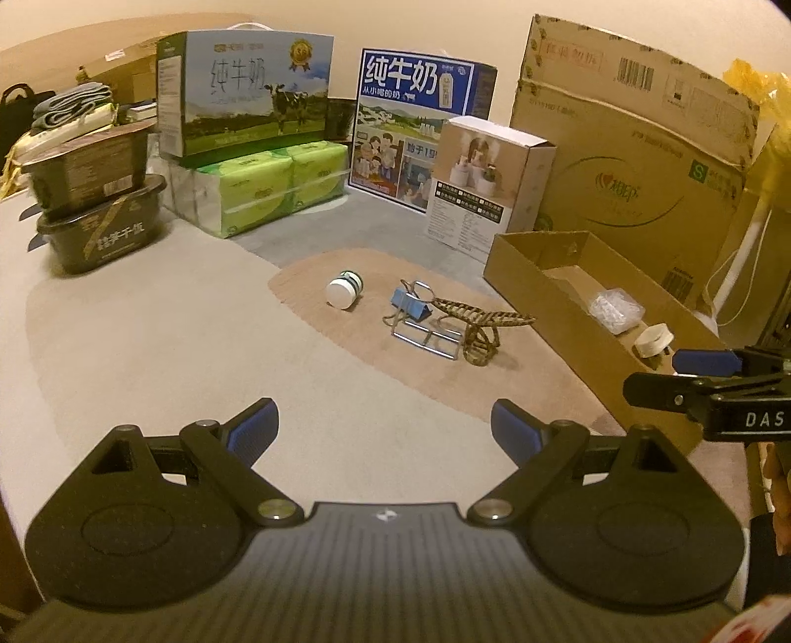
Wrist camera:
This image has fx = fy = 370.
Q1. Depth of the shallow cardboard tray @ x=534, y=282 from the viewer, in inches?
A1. The camera is 15.3 in from the shallow cardboard tray @ x=534, y=282.

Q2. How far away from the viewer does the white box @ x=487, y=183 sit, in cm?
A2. Depth: 45.6 cm.

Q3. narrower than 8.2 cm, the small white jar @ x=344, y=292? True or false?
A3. True

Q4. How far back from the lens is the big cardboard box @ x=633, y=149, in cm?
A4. 41.3 cm from the camera.

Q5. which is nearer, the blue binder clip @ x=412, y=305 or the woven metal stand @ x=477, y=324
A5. Looks like the woven metal stand.

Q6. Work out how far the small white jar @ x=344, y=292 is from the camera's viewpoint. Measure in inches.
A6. 14.7 in or so.

